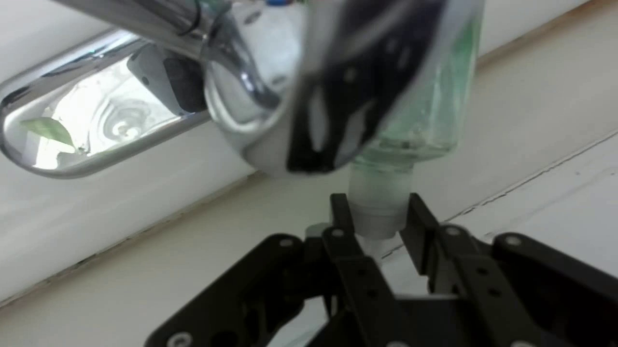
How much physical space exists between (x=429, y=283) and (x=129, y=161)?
0.166m

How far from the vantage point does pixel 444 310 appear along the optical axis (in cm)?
9.1

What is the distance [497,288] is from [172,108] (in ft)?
0.536

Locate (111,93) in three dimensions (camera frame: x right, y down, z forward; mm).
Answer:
(-97, -40, 172)

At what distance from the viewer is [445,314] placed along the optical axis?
0.090 meters

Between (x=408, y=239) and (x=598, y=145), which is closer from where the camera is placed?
(x=408, y=239)

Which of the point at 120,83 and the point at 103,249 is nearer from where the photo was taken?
the point at 120,83

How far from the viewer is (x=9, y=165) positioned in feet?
0.591

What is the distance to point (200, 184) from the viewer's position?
0.719 feet

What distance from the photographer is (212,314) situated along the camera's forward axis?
0.287 feet

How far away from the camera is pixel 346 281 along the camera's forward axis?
9.3cm

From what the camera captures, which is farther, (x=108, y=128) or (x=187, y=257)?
(x=187, y=257)

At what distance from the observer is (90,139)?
0.179m

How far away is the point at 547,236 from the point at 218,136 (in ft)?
0.612

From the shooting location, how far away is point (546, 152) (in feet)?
0.671

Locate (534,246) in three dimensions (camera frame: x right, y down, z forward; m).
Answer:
(0.073, 0.023, 0.116)

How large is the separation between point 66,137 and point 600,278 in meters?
0.222
